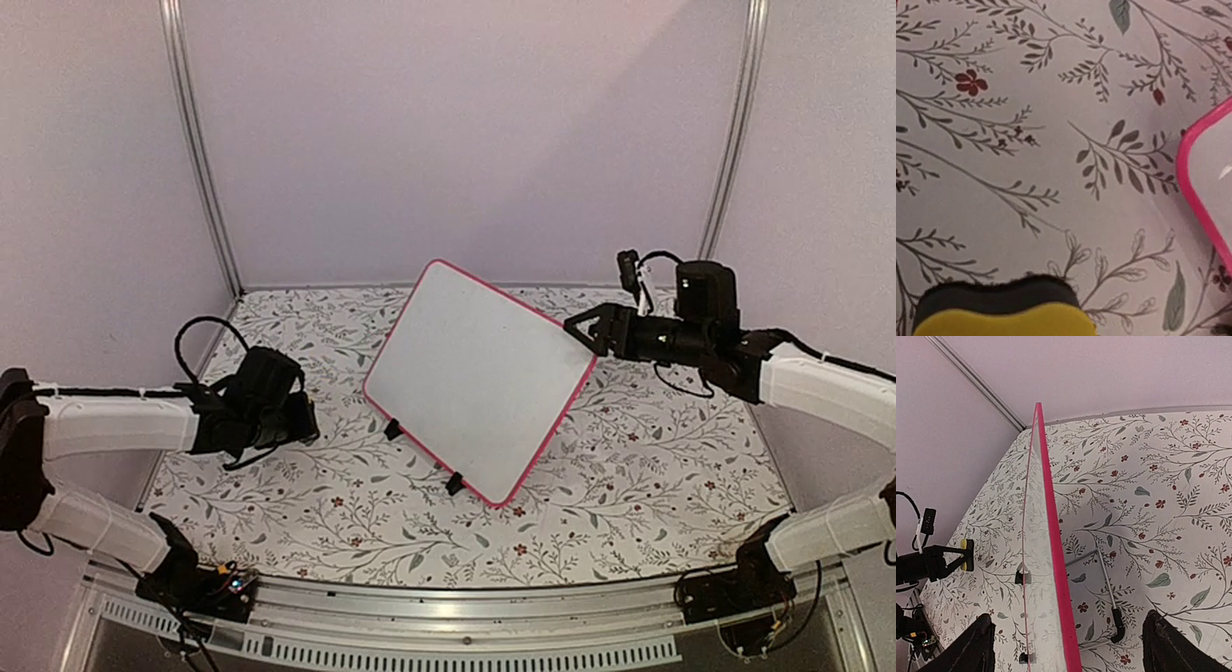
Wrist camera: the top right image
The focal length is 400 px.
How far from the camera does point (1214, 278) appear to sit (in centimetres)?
20.4

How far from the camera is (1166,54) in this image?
24.2cm

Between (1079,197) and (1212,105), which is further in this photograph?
(1212,105)

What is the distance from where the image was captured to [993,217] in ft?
0.545

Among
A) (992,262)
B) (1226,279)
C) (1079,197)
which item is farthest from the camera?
(1226,279)

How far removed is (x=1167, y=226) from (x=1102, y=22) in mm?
121

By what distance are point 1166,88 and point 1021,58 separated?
0.291 ft

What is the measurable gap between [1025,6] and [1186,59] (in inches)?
4.29

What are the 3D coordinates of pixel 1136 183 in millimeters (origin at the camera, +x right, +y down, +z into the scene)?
(37, 7, 201)

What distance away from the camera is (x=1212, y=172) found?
18.3 cm

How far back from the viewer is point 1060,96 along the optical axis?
0.653 ft

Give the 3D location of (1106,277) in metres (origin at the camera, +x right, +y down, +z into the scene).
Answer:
(0.020, 0.050, 0.179)

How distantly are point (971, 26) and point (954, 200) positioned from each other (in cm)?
9.1

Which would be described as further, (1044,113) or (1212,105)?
(1212,105)

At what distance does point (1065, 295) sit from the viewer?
0.083 m

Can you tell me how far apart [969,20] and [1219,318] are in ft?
0.673

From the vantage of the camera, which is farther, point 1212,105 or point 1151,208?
point 1212,105

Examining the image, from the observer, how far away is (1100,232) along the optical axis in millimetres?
184

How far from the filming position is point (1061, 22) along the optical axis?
0.216 m

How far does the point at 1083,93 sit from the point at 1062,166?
43mm

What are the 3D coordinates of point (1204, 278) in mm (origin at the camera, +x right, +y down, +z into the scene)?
(76, 57, 201)

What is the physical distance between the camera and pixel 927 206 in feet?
0.513

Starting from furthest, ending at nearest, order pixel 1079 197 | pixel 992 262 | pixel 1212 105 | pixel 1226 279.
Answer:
pixel 1212 105
pixel 1226 279
pixel 1079 197
pixel 992 262
